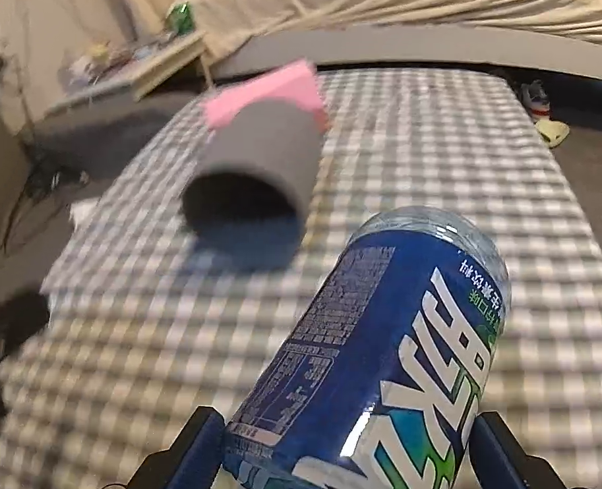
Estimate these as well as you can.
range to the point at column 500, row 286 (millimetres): 128
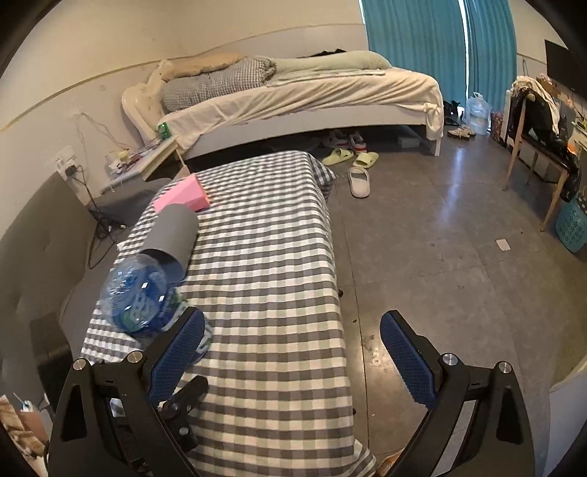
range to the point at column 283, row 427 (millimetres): 145
